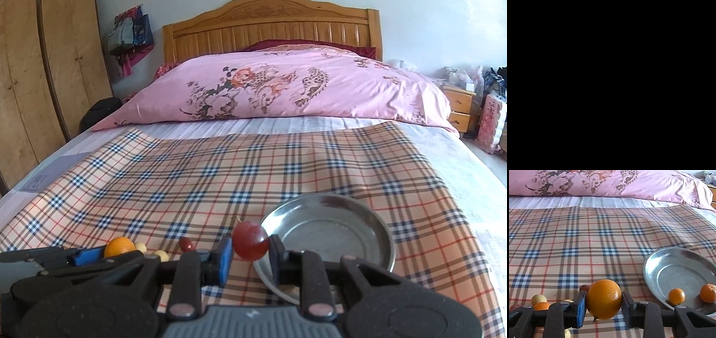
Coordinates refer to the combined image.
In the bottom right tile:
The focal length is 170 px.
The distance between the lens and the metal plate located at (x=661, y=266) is 40 cm.
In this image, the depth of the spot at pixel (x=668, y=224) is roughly 57 cm.
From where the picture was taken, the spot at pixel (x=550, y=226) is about 52 cm away.
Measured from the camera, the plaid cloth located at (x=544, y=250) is 43 cm away.
